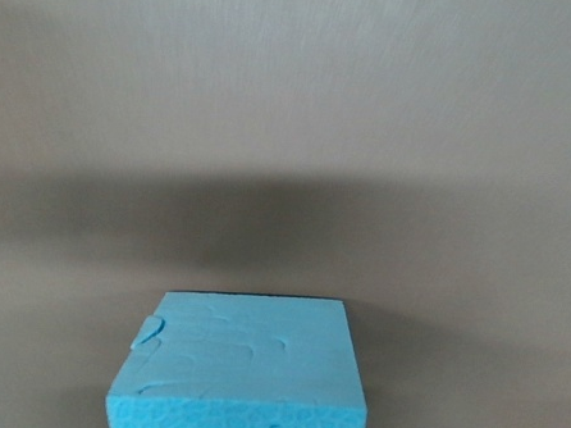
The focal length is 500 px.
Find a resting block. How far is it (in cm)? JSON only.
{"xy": [236, 404], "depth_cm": 11.5}
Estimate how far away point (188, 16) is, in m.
0.14
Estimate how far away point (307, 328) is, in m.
0.15
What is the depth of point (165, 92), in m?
0.15
